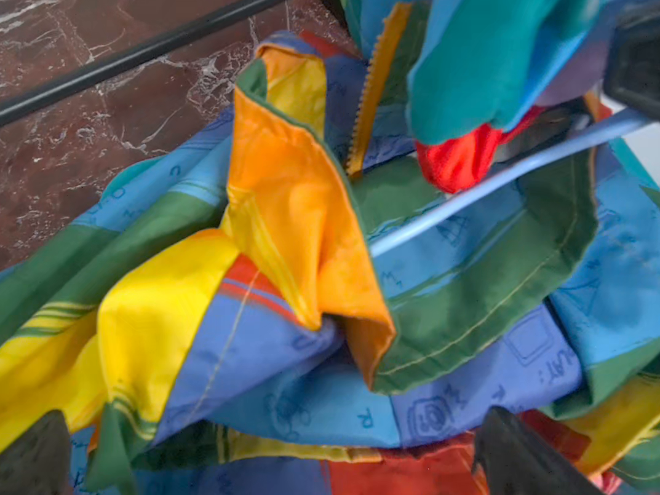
Operator: In this picture, how far from the camera is the striped jacket near (259, 270), in inches?
Robot: 4
Operator: Operator here: in the gripper camera, should I jog up or down to aim at the striped jacket near (259, 270)?
Robot: up
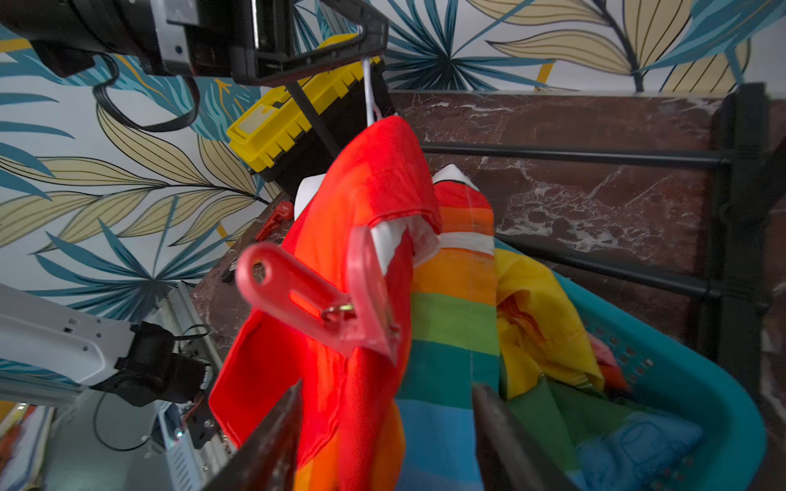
Operator: In this picture, how far from the camera is the red hood near (374, 179), in inches?
Robot: 4
Operator: Operator here: in the gripper camera, should I jog up or down to aim at the red hood near (374, 179)?
Robot: up
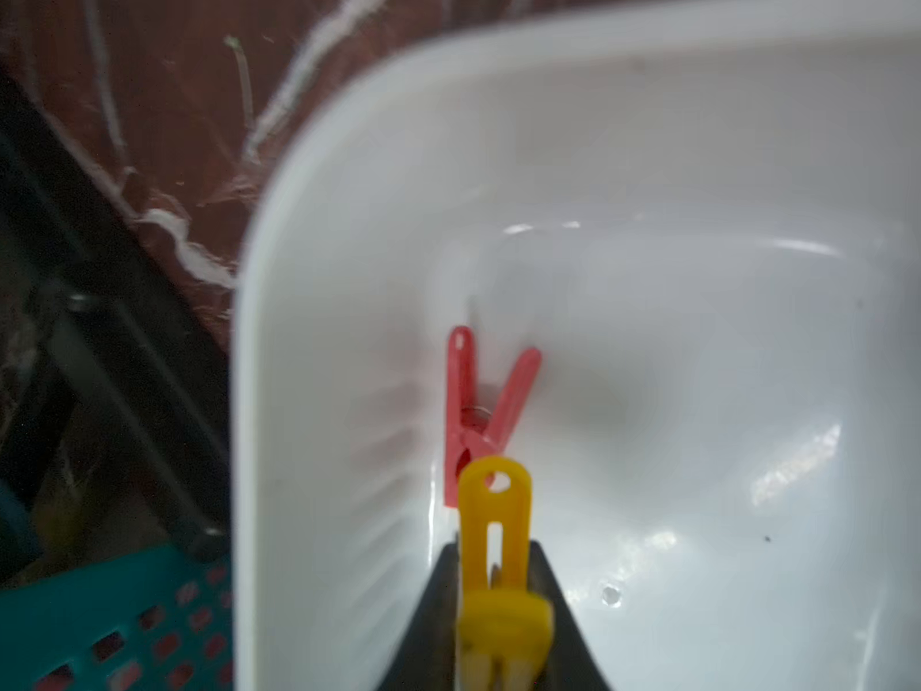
Operator: In this picture, how far from the camera is the yellow clothespin near (495, 513), in inches?
Robot: 3
Operator: Operator here: in the gripper camera, should I jog up or down to aim at the yellow clothespin near (495, 513)?
Robot: up
